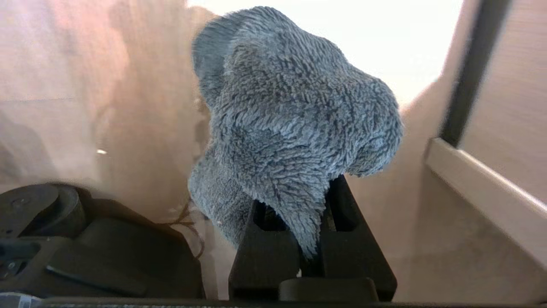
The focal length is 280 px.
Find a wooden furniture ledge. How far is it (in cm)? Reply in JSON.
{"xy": [478, 184], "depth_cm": 41.8}
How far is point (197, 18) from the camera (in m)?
0.39
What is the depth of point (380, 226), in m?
0.62
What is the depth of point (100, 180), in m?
0.49
